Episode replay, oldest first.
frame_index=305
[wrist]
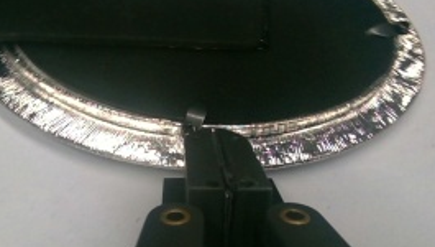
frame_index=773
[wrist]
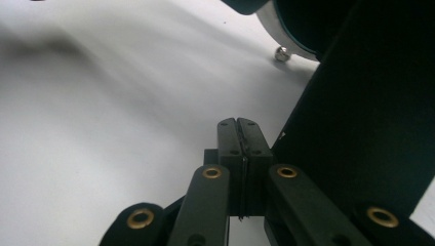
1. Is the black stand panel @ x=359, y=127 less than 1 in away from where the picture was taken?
Nope
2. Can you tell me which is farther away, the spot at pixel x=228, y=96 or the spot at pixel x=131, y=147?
It's the spot at pixel x=228, y=96.
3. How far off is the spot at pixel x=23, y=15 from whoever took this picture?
That's 7.1 in.
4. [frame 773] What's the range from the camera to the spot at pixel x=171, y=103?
It's 5.5 in away.
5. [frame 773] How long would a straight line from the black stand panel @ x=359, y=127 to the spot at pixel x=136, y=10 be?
Roughly 7.8 in.
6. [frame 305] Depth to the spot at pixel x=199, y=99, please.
Approximately 4.2 in.
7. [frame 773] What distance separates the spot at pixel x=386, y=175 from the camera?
Maybe 2.8 in.
